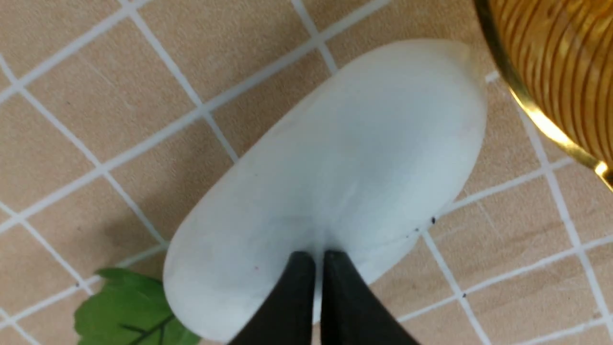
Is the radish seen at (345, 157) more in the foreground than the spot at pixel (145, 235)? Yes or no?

Yes.

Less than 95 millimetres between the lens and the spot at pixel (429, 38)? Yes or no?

No.

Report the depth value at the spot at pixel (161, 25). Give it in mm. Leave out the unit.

144

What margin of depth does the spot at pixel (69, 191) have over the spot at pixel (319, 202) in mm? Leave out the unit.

60

